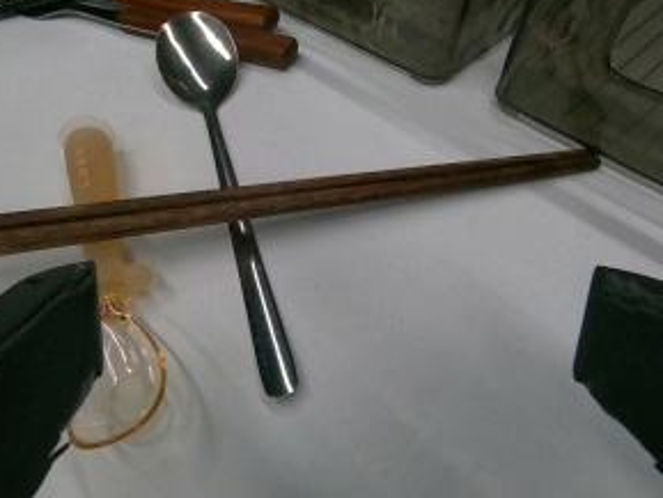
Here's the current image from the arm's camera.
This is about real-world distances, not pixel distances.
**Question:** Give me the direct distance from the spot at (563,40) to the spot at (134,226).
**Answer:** 6 inches.

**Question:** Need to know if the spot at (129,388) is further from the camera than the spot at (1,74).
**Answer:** No.

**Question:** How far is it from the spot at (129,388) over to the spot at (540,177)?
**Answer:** 6 inches.

